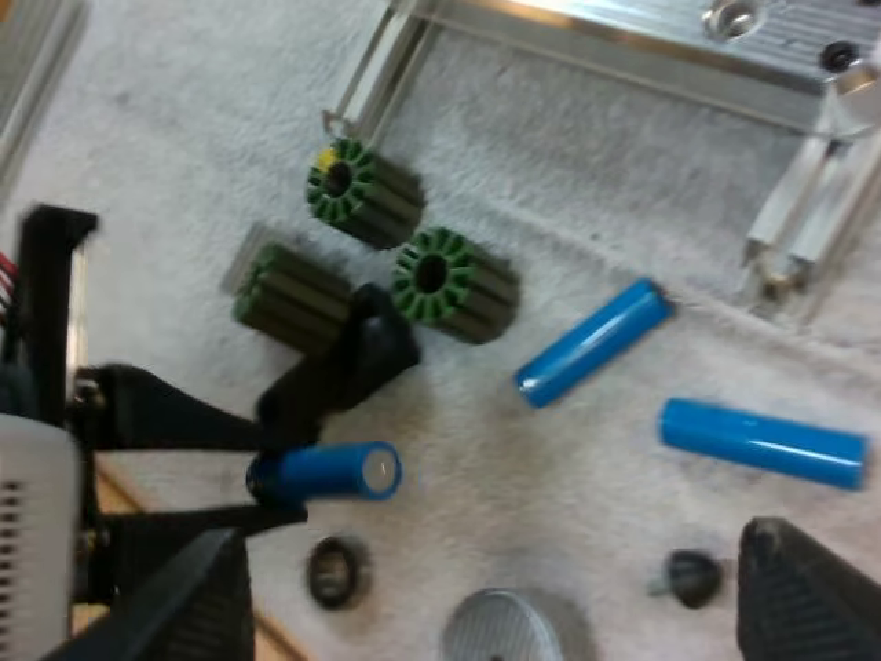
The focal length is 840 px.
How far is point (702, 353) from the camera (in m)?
0.309
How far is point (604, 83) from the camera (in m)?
0.358
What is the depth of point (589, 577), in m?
0.313
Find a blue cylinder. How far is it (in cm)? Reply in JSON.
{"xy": [638, 309], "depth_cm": 31.1}
